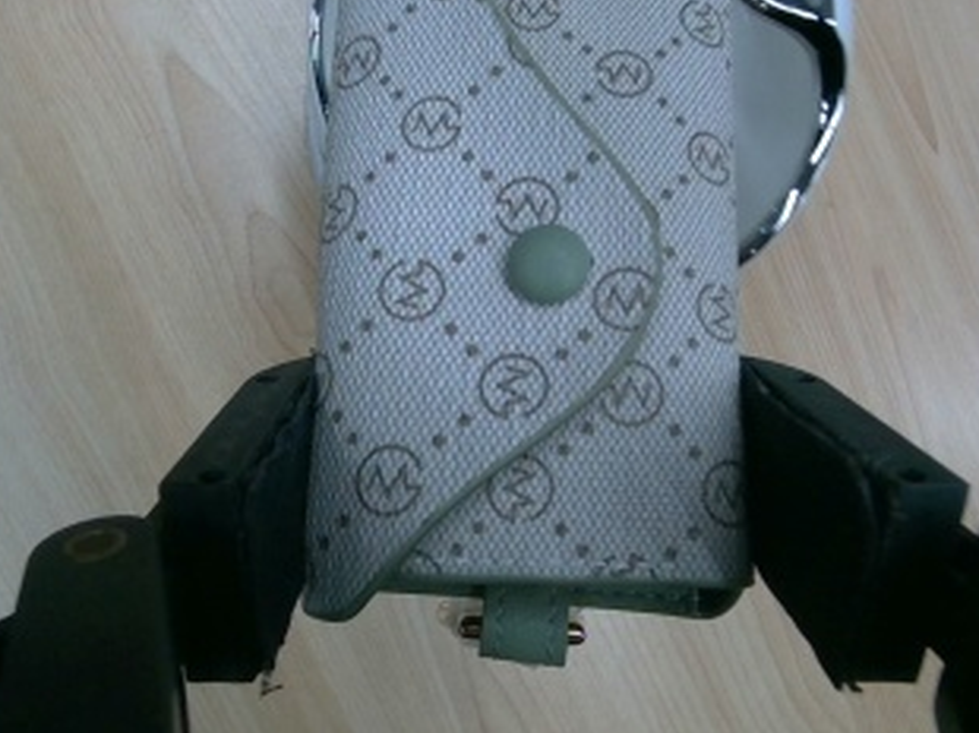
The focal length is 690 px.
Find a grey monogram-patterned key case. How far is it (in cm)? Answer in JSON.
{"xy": [525, 298], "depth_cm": 8.4}
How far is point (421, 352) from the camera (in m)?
0.083
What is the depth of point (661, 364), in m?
0.084
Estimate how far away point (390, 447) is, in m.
0.081
